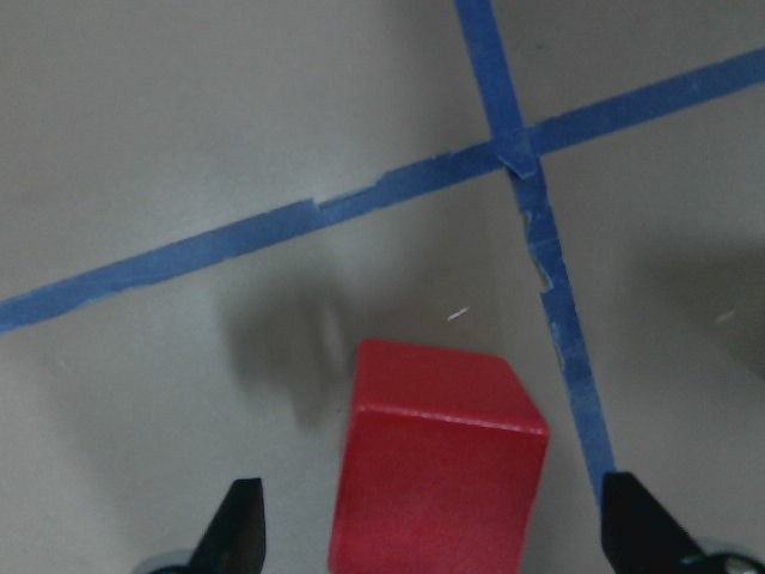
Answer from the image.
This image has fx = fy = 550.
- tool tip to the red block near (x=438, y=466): 3 centimetres
